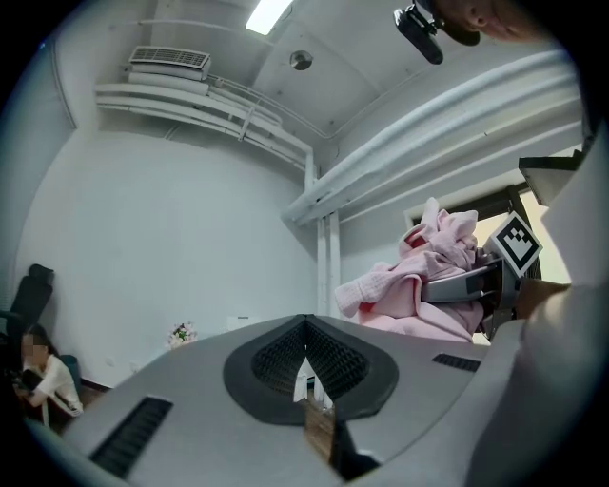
[request] Depth order question: does point (374, 154) come after point (383, 227) going away from the camera? True or false?
[reply] false
[request] Compute the norm of the vector from point (383, 227) to point (297, 141). (in feet) Answer in a sentence.
[reply] It's about 4.1 ft.
[request] Please give distance of point (374, 154) from point (236, 179). (in feet) Tell me briefly.
[reply] 4.2 ft
[request] Can you estimate how far point (218, 195) is from point (332, 312)? (in feet) Answer in a sentence.
[reply] That's roughly 5.0 ft.
[request] 8.1 ft — is point (297, 141) closer than that to the camera? True or false?
[reply] true
